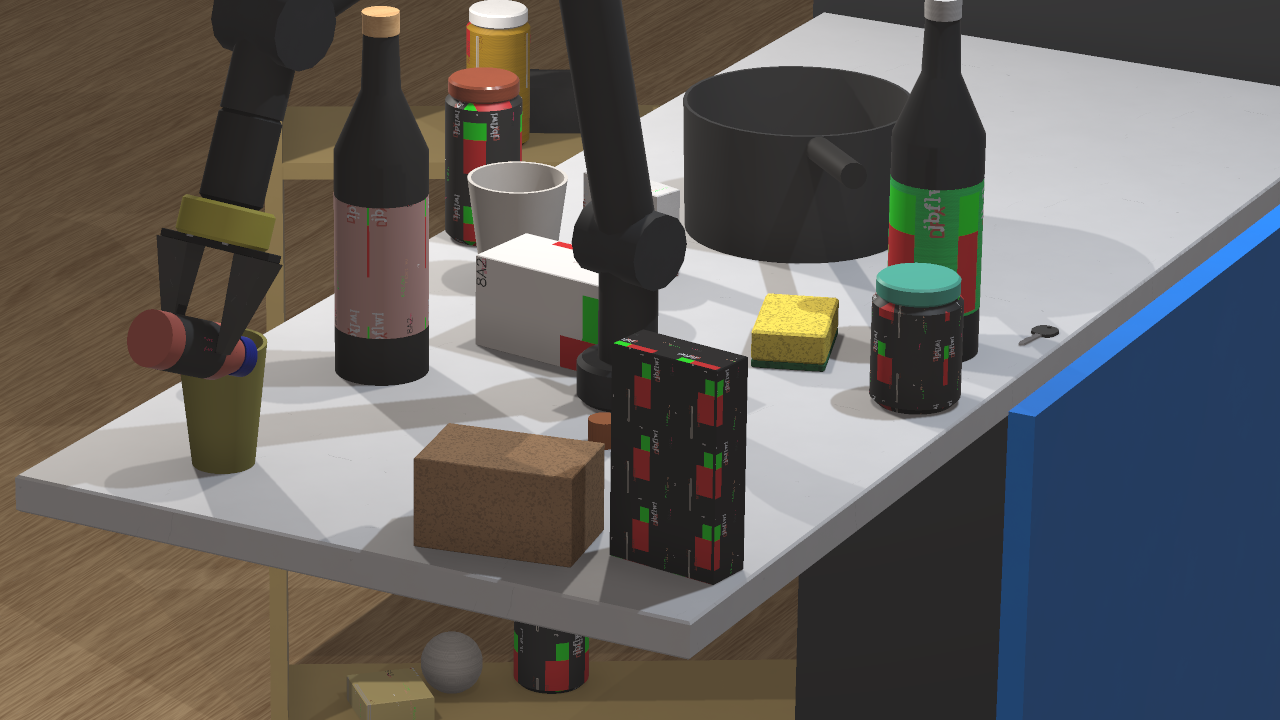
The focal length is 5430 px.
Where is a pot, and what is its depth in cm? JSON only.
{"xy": [790, 163], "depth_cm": 460.2}
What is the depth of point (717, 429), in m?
3.928
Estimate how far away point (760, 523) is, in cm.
408.4
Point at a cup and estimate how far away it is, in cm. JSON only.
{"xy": [225, 416], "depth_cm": 414.1}
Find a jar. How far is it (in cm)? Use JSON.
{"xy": [477, 137], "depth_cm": 462.6}
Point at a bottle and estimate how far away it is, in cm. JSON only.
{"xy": [186, 346], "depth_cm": 390.9}
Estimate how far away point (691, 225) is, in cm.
469.1
